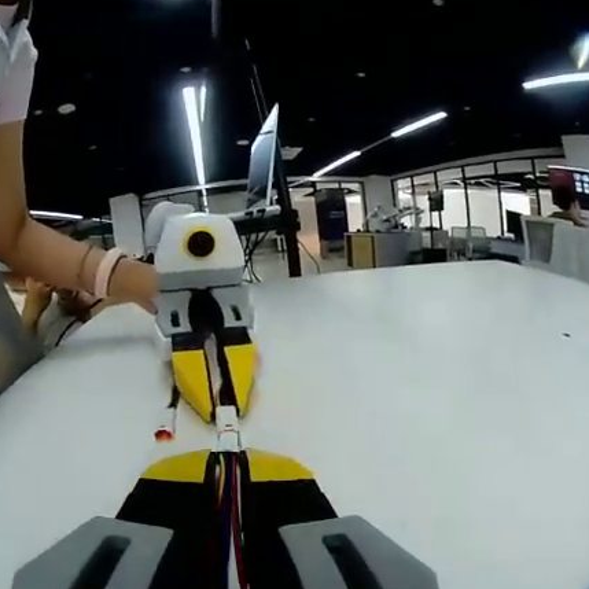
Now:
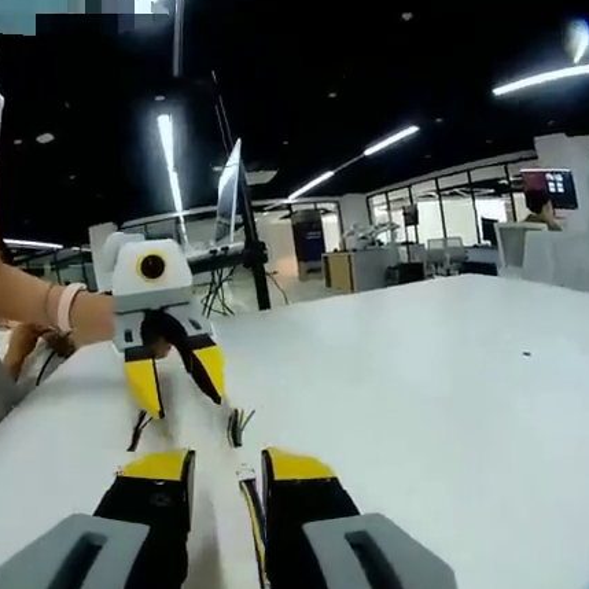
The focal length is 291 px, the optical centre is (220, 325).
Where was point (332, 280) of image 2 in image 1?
[354, 260]
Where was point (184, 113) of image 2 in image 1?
[211, 86]
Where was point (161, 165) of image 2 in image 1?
[185, 138]
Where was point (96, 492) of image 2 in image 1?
[129, 455]
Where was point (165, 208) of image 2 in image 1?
[188, 180]
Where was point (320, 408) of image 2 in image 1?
[371, 370]
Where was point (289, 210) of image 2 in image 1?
[312, 188]
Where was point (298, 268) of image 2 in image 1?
[320, 246]
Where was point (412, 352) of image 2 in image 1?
[452, 325]
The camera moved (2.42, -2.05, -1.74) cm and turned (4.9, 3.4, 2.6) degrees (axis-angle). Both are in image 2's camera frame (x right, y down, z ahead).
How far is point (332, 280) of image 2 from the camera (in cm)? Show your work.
Same point in image 1: (354, 260)
Lens distortion: too large to triangulate
Depth by eye ≈ 491.6 cm
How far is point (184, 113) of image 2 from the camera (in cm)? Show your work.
Same point in image 1: (211, 86)
Lens distortion: too large to triangulate
Depth by eye ≈ 258.2 cm
